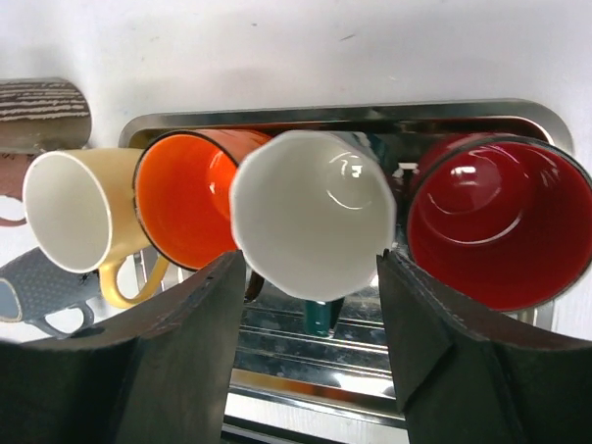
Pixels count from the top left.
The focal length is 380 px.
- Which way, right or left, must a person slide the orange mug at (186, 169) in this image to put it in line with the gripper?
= right
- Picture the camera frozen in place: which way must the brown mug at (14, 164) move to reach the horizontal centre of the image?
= right
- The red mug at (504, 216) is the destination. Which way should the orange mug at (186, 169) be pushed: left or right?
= right
